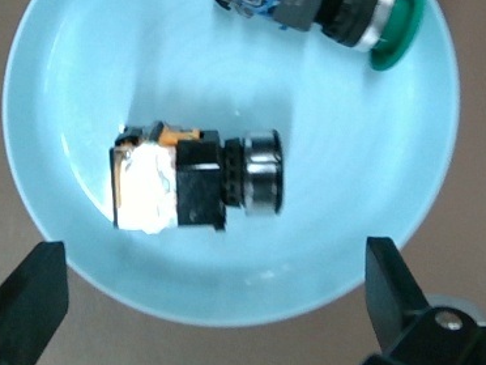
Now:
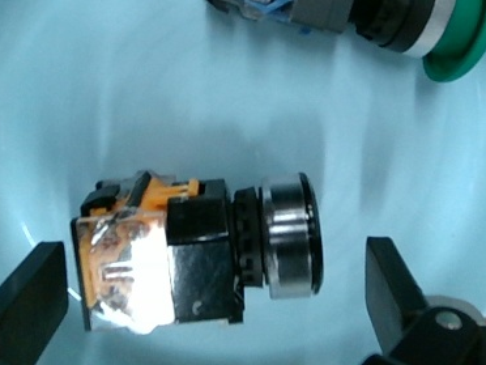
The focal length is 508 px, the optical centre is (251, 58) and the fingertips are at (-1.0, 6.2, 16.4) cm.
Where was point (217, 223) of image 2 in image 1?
[212, 158]
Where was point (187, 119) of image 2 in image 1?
[194, 84]
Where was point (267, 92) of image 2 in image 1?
[253, 69]
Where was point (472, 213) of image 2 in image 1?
[398, 169]
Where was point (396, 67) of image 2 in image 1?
[349, 57]
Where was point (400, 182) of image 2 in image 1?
[347, 141]
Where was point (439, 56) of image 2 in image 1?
[379, 52]
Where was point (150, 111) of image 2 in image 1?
[167, 77]
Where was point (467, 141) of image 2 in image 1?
[398, 116]
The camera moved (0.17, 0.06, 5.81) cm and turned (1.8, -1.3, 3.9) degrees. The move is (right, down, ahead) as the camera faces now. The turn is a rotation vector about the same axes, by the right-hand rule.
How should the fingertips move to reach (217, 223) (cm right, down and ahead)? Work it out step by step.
Match in image 1: (212, 158)
Lens distortion: small
Corrected for the turn = (212, 158) rotated by (-1.8, 1.3, -3.9) degrees = (231, 177)
Parallax in y = 177 - 223 = -46 px
Pixels from centre = 177 - 58 = 119 px
Depth = (focal length * move down - pixels from centre * move ahead) / parallax = (508 * 0.06 - 119 * 5.81) / (-46) = (30.48 - 691.39) / (-46) = -660.91 / (-46) = 14.4 cm
Right of the camera = (x - centre x) * depth / focal length = (217 - 251) * 14.4 / 508 = -1.0 cm
Down from the camera = (y - centre y) * depth / focal length = (223 - 58) * 14.4 / 508 = 4.7 cm
From the fingertips = (right, down, depth) - fingertips = (-1.0, 4.7, 14.4) - (-1.0, 6.2, 16.4) = (0.0, -1.5, -2.0) cm
Would the fingertips close on that exact spot? maybe
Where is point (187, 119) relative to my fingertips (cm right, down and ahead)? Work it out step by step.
Match in image 1: (194, 84)
Lens distortion: small
Corrected for the turn = (194, 84) rotated by (-1.8, 1.3, -3.9) degrees = (208, 103)
Parallax in x = 208 - 187 = 21 px
Pixels from centre = 208 - 251 = -43 px
Depth = (focal length * move right - pixels from centre * move ahead) / parallax = (508 * 0.17 - (-43) * 5.81) / 21 = (86.36 - (-249.83)) / 21 = 336.19 / 21 = 16.0 cm
Right of the camera = (x - centre x) * depth / focal length = (187 - 251) * 16.0 / 508 = -2.0 cm
Down from the camera = (y - centre y) * depth / focal length = (119 - 58) * 16.0 / 508 = 1.9 cm
From the fingertips = (right, down, depth) - fingertips = (-2.0, 1.9, 16.0) - (-1.0, 6.2, 16.4) = (-1.0, -4.3, -0.4) cm
Would the fingertips close on that exact spot? no
